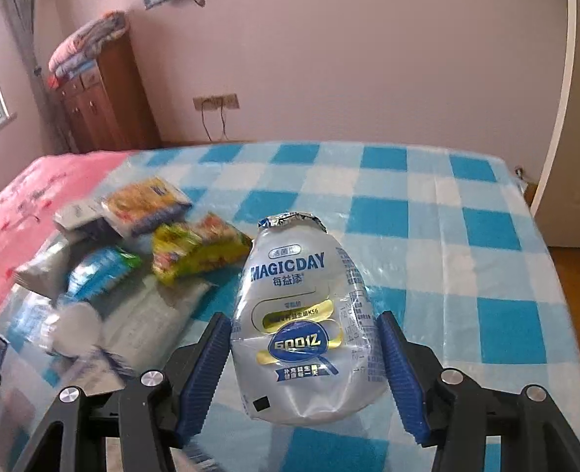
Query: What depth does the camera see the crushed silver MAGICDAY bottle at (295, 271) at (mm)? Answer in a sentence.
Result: The depth is 115mm.
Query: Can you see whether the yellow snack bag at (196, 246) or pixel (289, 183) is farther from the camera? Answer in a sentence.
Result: I think pixel (289, 183).
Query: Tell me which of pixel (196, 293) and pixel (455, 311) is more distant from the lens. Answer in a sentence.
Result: Pixel (196, 293) is further.
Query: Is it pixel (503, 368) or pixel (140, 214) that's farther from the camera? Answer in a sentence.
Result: Pixel (140, 214) is farther.
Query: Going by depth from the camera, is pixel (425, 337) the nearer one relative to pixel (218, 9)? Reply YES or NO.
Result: YES
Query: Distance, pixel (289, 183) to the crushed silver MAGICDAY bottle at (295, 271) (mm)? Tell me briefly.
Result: Looks like 236mm.
